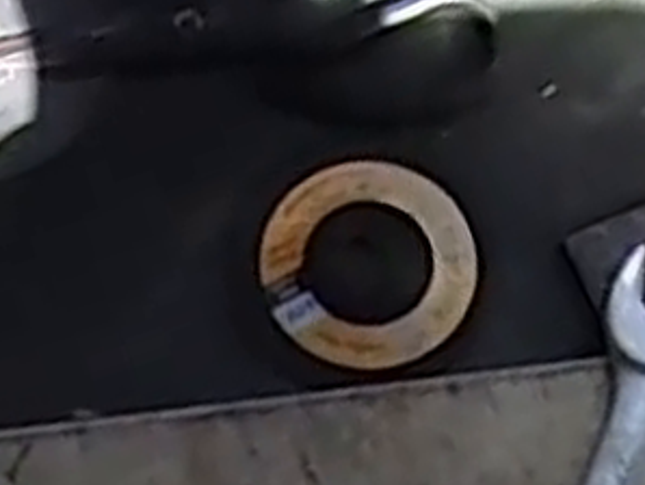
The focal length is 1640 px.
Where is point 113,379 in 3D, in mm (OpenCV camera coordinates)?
(-77, 51, 606)

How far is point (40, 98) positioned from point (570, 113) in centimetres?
20.6

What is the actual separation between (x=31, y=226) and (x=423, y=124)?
0.15m

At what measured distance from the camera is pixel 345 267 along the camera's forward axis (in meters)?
0.62

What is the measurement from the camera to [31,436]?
587 mm

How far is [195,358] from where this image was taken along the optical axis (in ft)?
2.01

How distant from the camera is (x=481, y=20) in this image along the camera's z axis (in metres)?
0.65

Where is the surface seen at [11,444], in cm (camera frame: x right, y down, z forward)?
(-11.1, 7.2, 58.5)

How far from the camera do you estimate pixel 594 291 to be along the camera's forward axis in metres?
0.61

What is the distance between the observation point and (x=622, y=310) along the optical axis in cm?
59.9

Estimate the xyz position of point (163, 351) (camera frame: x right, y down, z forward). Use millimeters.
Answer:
(-59, 41, 611)

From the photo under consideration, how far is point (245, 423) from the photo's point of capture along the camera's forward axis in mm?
588

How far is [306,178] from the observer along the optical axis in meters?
0.63

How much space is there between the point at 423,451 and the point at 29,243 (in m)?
0.17

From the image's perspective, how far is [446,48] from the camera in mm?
645

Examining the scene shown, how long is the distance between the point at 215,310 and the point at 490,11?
6.28 inches

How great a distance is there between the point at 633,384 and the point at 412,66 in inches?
5.95

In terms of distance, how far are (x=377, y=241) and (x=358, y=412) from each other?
7.2 cm
